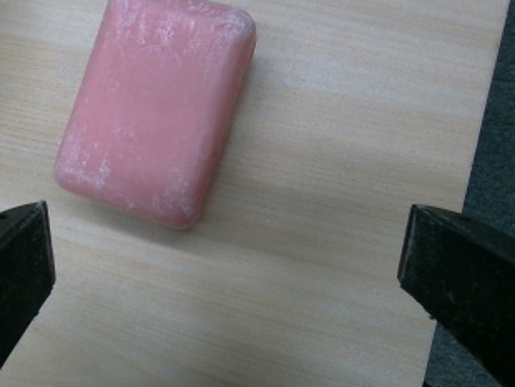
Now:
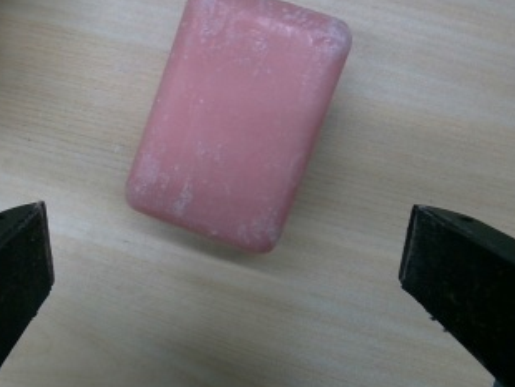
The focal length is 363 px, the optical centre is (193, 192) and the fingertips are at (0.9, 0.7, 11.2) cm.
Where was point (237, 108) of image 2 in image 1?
[149, 89]
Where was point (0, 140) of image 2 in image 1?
out of view
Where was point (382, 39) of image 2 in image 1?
[298, 33]
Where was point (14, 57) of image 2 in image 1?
out of view
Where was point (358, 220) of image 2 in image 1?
[284, 200]
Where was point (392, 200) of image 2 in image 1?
[317, 180]
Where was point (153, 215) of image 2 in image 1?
[78, 191]
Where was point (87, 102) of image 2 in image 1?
[35, 100]
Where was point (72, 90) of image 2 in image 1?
[22, 90]
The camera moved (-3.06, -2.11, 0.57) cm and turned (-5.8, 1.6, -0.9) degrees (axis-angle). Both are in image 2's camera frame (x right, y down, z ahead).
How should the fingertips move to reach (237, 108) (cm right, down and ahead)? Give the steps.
Match in image 1: (149, 89)
Lens distortion: small
Without the rotation = (149, 89) rotated by (5.8, -1.6, 0.9) degrees = (139, 47)
Disparity in x = 139 - 237 = -98 px
Pixels from centre = 139 - 193 = -54 px
Depth = (focal length * move right - pixels from centre * move ahead) / disparity = (363 * (-3.06) - (-54) * 0.57) / (-98) = (-1110.78 - (-30.78)) / (-98) = -1080 / (-98) = 11.0 cm
Right of the camera = (x - centre x) * depth / focal length = (237 - 193) * 11.0 / 363 = 1.3 cm
Down from the camera = (y - centre y) * depth / focal length = (108 - 192) * 11.0 / 363 = -2.5 cm
Offset = (right, down, depth) - fingertips = (1.3, -2.5, 11.0) - (0.9, 0.7, 11.2) = (0.4, -3.2, -0.2) cm
Would closing now pinch that exact spot? no
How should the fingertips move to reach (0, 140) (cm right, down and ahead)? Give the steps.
Match in image 1: out of view, so can't triangulate
Depth by eye: about 15.2 cm
Right of the camera = (x - centre x) * depth / focal length = (0 - 193) * 15.2 / 363 = -8.1 cm
Down from the camera = (y - centre y) * depth / focal length = (140 - 192) * 15.2 / 363 = -2.2 cm
Offset = (right, down, depth) - fingertips = (-8.1, -2.2, 15.2) - (0.9, 0.7, 11.2) = (-9.0, -2.9, 4.0) cm
Would closing now pinch that exact spot? no
